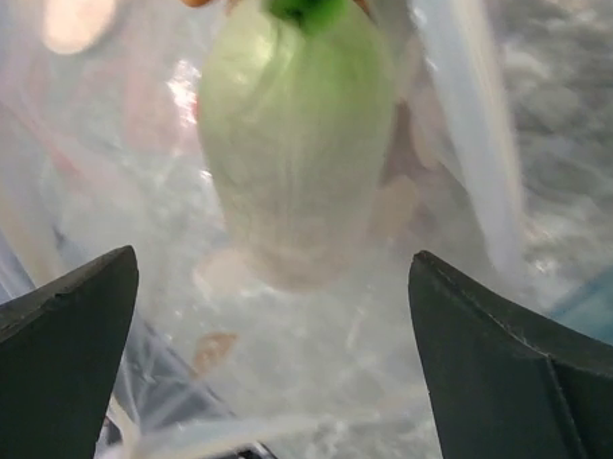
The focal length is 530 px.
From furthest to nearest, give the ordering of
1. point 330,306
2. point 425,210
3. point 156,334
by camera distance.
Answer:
1. point 156,334
2. point 330,306
3. point 425,210

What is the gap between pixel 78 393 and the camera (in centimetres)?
11.2

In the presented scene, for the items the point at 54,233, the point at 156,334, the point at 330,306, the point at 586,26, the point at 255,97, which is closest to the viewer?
the point at 255,97

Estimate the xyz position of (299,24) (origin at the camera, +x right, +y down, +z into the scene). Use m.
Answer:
(-0.002, -0.048, 0.121)

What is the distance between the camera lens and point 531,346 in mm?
84

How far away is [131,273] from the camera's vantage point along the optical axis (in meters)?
0.150

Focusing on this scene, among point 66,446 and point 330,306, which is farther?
point 330,306

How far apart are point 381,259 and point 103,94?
0.288 meters

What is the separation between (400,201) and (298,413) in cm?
16.2

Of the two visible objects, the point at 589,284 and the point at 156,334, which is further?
the point at 156,334

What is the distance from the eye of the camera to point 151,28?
380 mm

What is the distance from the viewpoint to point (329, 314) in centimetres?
31.9

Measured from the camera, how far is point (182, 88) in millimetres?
371

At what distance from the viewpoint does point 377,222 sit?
0.938 feet

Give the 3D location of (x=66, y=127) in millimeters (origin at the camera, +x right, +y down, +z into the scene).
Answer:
(-223, -95, 478)

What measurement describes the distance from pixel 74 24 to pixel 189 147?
169 millimetres

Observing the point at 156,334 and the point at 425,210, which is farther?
the point at 156,334

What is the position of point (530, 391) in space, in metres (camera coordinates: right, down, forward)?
(0.032, 0.023, 0.079)

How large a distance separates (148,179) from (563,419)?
384mm

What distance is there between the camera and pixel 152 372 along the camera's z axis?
17.74 inches

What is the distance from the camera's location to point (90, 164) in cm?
46.4

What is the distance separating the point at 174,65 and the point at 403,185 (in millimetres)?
200

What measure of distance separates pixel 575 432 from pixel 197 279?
0.347 metres
